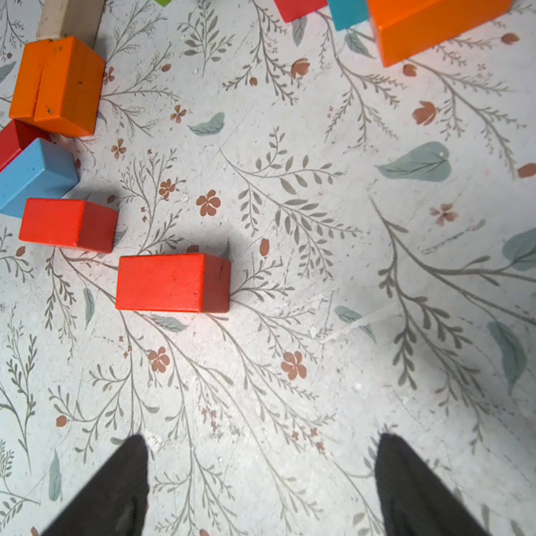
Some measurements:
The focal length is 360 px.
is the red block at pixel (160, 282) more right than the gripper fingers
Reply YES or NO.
NO
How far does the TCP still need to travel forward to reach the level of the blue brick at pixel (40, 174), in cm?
18.5 cm
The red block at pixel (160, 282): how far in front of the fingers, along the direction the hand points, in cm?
10.4 cm
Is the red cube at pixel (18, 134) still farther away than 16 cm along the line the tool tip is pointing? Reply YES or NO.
YES
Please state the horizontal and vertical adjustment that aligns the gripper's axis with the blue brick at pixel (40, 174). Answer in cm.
Left 16.2 cm, up 2.2 cm
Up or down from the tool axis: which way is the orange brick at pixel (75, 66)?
Up
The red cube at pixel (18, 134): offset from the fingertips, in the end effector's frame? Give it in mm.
Left 187 mm, up 43 mm, forward 212 mm
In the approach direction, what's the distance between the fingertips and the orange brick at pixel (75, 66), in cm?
22.6 cm
